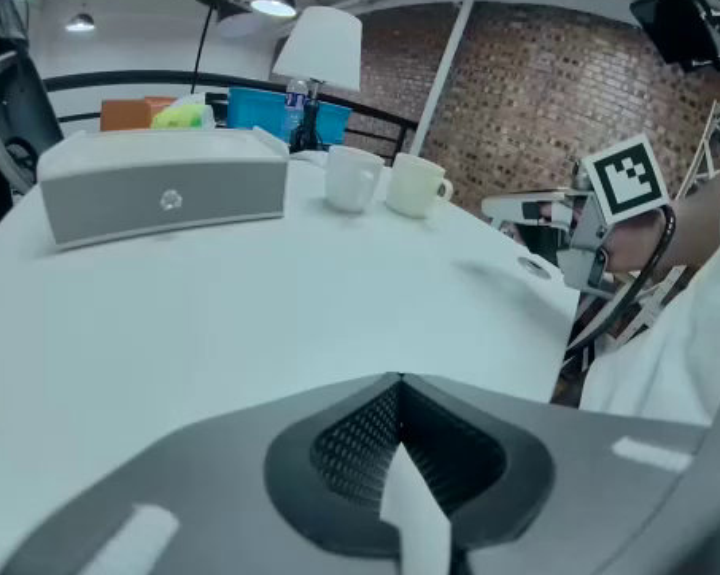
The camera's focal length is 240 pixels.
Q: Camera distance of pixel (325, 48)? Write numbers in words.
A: Thirty-seven centimetres.
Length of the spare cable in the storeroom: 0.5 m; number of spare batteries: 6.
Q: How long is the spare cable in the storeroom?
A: The spare cable in the storeroom is 0.5 m long.
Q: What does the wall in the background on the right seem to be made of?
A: Bricks
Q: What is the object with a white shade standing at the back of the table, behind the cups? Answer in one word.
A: Lamp
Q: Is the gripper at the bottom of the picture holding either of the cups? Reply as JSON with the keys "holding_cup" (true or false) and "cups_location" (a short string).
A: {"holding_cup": false, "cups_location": "on the table"}
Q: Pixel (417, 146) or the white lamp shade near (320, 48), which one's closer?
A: The white lamp shade near (320, 48).
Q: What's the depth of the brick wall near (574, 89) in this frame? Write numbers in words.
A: Ninety-four centimetres.
